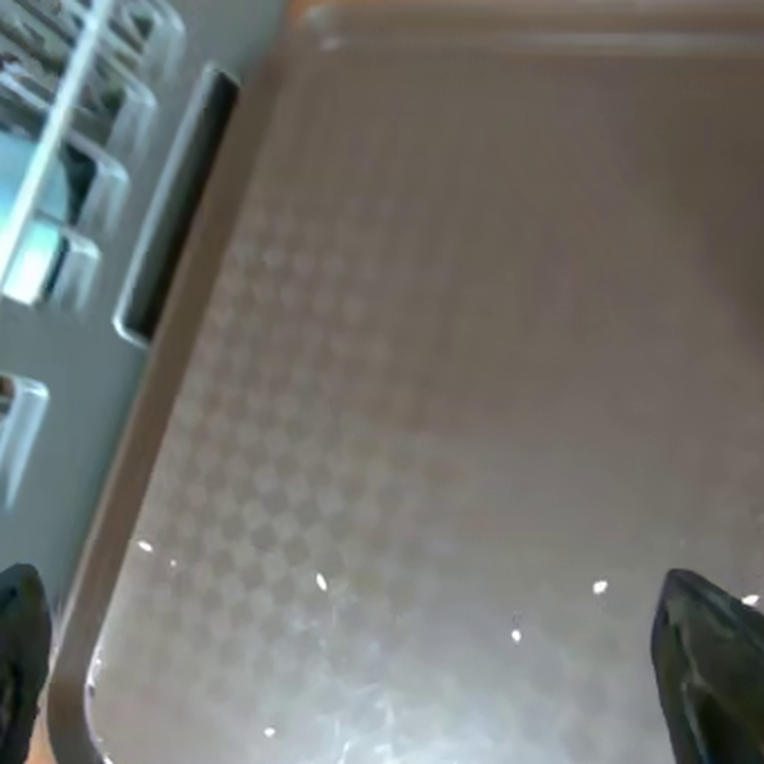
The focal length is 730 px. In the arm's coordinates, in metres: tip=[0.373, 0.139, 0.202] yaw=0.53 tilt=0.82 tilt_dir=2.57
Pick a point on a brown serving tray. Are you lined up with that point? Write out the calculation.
Brown serving tray: at (531, 349)
Going straight down, the gripper lands at: (581, 597)
Error right in the image ≈ -0.011 m
Error up in the image ≈ 0.097 m
Image right, in the arm's axes = (cos(yaw), sin(yaw)) = (cos(0.53), sin(0.53)) = (0.863, 0.506)
Image up, in the arm's axes = (-sin(yaw), cos(yaw)) = (-0.506, 0.863)
Move = error right × image right + error up × image up = -0.011 × (0.863, 0.506) + 0.097 × (-0.506, 0.863) = (-0.059, 0.078) m
Goal = tip + move = (0.373, 0.139) + (-0.059, 0.078) = (0.314, 0.217) m
Length of the move = √((-0.059)² + 0.078²) = 0.098 m
Lined up (within 0.02 m)? 0.098 ≥ 0.02, so no
